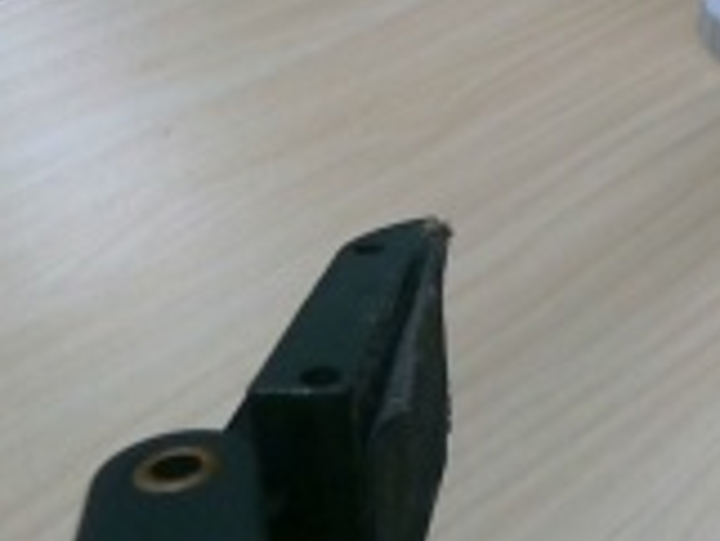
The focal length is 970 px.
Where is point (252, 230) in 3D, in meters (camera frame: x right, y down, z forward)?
(-0.029, -0.012, 0.292)

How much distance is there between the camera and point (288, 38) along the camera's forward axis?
0.35 m

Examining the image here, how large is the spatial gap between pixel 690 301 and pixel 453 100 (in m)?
0.11

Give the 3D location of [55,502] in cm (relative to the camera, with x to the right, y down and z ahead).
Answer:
(-6.8, 5.3, 24.8)

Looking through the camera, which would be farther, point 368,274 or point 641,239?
point 641,239

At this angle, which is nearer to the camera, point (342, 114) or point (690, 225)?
point (690, 225)

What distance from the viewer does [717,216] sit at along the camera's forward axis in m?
0.26

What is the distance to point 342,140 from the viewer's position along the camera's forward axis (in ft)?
1.01

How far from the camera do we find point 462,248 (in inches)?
10.63

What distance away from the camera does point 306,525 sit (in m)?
0.08

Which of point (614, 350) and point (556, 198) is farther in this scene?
point (556, 198)

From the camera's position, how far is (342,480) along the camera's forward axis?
7.4cm

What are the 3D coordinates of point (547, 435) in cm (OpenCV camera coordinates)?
(4.4, 3.9, 22.7)

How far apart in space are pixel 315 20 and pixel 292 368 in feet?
0.97

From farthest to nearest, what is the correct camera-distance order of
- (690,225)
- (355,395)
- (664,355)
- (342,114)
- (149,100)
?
1. (149,100)
2. (342,114)
3. (690,225)
4. (664,355)
5. (355,395)

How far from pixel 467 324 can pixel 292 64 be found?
5.13 inches

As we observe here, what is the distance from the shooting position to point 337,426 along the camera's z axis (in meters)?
0.07

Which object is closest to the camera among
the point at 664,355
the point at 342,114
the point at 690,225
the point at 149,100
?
the point at 664,355

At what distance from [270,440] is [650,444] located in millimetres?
165

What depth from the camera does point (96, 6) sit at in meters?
0.39

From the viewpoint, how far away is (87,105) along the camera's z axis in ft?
1.14

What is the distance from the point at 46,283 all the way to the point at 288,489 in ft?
0.77
